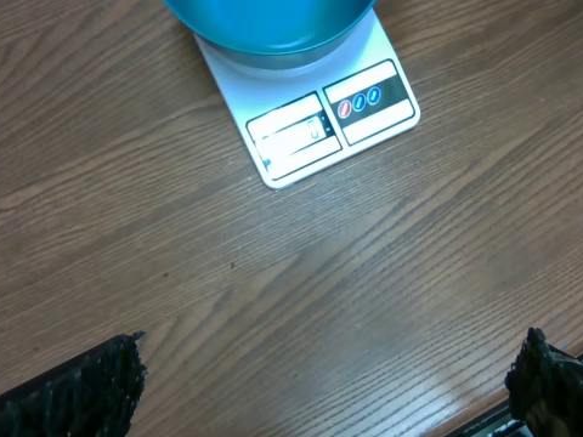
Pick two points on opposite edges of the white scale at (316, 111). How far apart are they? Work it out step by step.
True size ~ 15.2 cm
Edges: (232, 116), (389, 42)
Size in the image = sqrt((389 - 232)**2 + (116 - 42)**2) = 174 px
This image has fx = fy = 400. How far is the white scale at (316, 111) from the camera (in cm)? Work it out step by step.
Depth = focal length * true size / size in the image = 400 * 15.2 / 174 = 34.9 cm
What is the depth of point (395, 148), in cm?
36.2
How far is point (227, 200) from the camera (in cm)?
34.9
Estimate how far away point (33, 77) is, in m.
0.345
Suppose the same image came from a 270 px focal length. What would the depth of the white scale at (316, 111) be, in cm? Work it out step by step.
Depth = focal length * true size / size in the image = 270 * 15.2 / 174 = 23.6 cm
